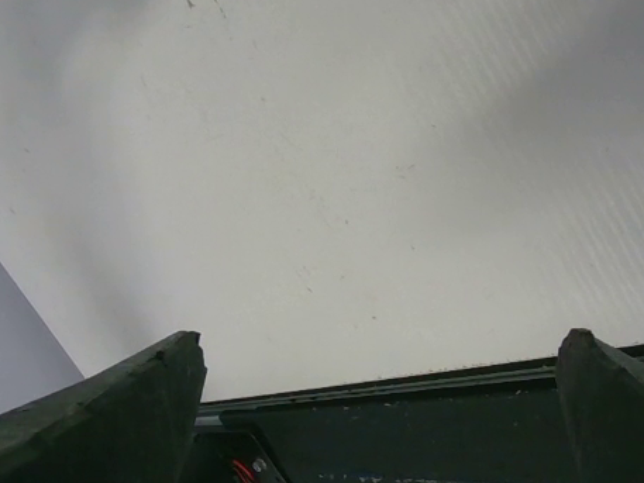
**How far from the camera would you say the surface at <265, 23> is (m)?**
0.292 meters

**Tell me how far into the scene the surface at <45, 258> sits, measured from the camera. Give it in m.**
0.669 meters

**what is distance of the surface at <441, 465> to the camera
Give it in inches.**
14.6 inches

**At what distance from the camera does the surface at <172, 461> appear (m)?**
0.130 meters

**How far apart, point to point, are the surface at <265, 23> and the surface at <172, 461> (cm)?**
21.9 centimeters

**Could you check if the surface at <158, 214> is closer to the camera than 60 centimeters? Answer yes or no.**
yes

